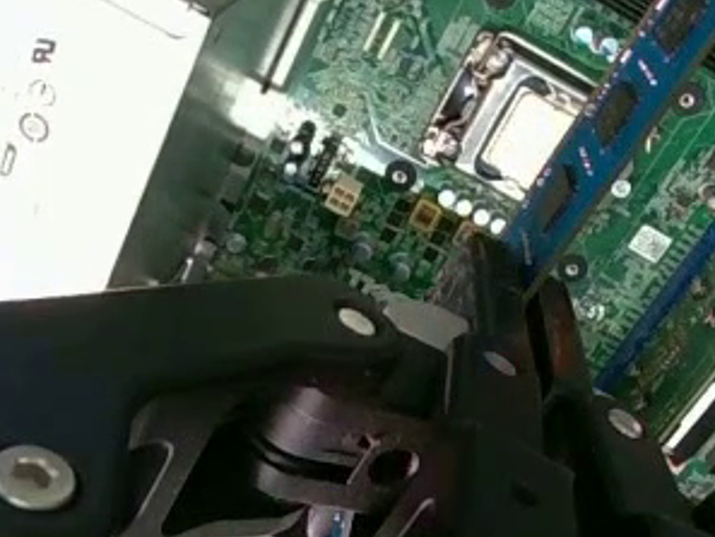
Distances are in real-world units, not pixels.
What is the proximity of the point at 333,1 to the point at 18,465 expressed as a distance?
286mm

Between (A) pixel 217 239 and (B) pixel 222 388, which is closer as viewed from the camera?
(B) pixel 222 388

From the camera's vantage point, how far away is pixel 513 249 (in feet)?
0.53

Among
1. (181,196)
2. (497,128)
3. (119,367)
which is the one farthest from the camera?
(497,128)

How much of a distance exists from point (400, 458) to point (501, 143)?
247 millimetres

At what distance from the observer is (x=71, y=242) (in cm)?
22.9

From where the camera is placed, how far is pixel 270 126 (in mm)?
361

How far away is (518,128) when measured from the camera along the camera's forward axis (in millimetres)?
340

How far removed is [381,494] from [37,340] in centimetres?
4.3

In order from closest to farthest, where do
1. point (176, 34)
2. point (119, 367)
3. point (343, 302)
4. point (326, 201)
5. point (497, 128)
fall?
point (119, 367) → point (343, 302) → point (176, 34) → point (497, 128) → point (326, 201)

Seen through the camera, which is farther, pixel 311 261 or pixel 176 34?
pixel 311 261

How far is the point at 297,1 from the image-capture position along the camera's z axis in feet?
1.12

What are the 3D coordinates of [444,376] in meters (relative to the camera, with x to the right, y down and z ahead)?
(0.011, 0.014, 0.120)

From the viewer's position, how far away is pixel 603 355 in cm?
37.8

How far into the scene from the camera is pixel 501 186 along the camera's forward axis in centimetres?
35.1

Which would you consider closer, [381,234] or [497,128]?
[497,128]

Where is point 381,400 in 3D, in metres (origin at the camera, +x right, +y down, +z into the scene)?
(0.003, 0.016, 0.115)

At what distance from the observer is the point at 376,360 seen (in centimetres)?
11.3

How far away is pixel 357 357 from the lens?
4.31 inches

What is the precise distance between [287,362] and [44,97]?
0.14m

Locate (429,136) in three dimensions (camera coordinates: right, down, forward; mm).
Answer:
(26, -47, 348)

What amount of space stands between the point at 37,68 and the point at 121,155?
0.02 meters

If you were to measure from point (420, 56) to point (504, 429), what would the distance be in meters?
0.25
